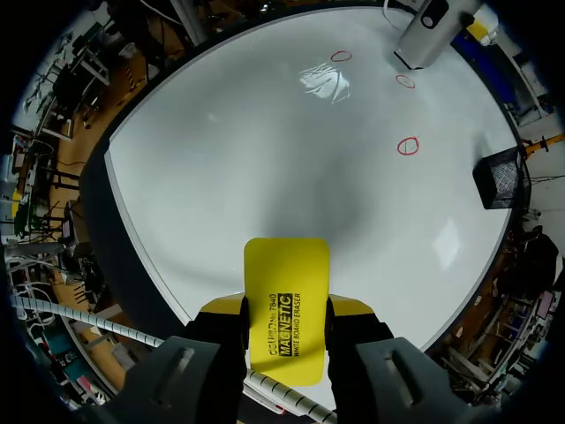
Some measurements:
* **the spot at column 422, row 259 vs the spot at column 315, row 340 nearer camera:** spot at column 315, row 340
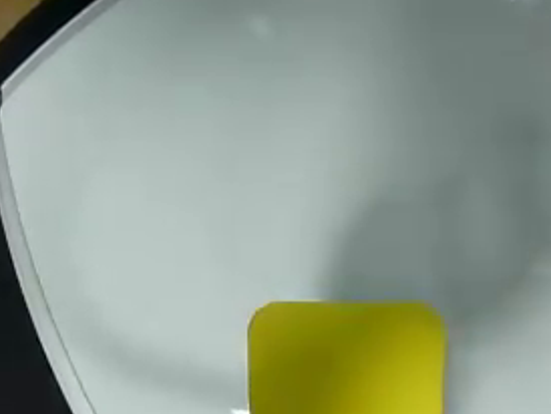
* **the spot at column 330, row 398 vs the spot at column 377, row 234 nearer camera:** spot at column 330, row 398
